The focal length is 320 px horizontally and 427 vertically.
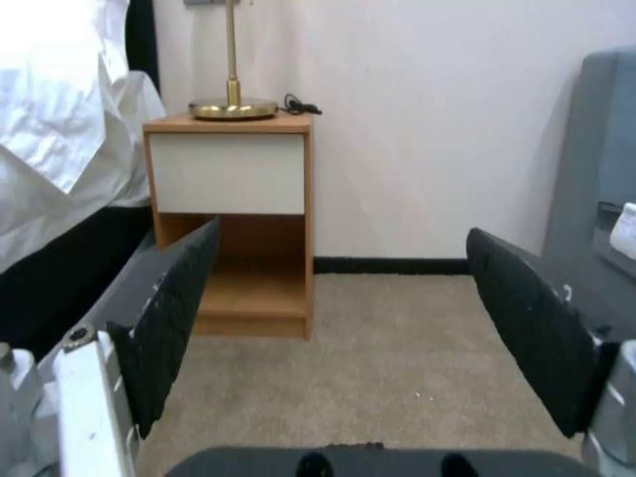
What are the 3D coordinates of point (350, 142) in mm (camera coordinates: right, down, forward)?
(111, -241, 1088)

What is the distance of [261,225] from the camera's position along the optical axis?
1.135 meters

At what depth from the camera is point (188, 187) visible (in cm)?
78.2

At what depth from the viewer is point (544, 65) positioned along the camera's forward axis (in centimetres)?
101.1

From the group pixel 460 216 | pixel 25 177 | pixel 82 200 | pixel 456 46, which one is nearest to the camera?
pixel 25 177

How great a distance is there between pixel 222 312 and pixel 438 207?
764mm

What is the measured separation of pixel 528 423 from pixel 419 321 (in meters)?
0.340

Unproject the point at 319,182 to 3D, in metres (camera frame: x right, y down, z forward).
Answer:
(0.007, -0.143, 1.121)

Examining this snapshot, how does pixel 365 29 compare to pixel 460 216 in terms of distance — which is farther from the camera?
pixel 460 216

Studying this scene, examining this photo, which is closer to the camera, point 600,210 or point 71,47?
point 71,47

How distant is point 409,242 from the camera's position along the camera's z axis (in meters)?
1.165

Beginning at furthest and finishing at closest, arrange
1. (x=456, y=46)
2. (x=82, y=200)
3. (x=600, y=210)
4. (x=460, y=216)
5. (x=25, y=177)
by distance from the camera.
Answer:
(x=460, y=216) > (x=456, y=46) > (x=600, y=210) > (x=82, y=200) > (x=25, y=177)

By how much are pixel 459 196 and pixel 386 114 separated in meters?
0.335

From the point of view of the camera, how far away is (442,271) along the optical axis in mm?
1187

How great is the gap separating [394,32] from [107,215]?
0.881 metres

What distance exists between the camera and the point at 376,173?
1111 millimetres

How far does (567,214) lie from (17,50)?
135.6 cm

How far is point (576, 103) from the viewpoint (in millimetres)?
1006

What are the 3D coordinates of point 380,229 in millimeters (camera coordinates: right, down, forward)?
(224, -22, 1157)

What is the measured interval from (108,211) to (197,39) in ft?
1.744

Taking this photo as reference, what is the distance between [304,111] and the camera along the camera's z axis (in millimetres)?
985

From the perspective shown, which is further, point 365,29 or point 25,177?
point 365,29

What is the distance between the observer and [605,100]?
90.1 centimetres
